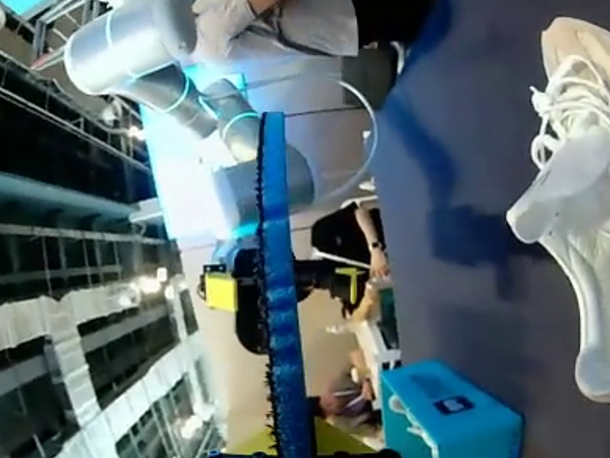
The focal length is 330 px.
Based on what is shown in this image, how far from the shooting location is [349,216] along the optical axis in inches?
71.43

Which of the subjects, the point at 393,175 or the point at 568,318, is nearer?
the point at 568,318

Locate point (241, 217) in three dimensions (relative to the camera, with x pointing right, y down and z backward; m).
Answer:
(-0.086, -0.016, -0.449)

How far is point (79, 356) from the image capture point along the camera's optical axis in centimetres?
375.8

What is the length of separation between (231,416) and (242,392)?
0.249 metres

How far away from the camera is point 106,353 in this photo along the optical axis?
15.543 ft

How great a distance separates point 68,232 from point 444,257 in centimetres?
606.8

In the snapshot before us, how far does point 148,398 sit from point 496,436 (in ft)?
20.358

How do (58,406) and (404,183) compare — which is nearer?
(404,183)

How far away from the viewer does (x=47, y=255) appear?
4228 millimetres

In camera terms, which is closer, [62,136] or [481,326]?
[481,326]

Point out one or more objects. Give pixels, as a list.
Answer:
- insole (282, 380)

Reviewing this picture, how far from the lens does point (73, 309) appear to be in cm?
394.8

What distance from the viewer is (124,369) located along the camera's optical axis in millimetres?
5084

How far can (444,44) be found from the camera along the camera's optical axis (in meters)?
0.450

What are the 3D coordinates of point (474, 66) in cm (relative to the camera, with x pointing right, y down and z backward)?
(23.2, -24.0, -38.8)

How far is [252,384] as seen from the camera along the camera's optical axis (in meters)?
2.441

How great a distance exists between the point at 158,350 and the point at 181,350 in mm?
528
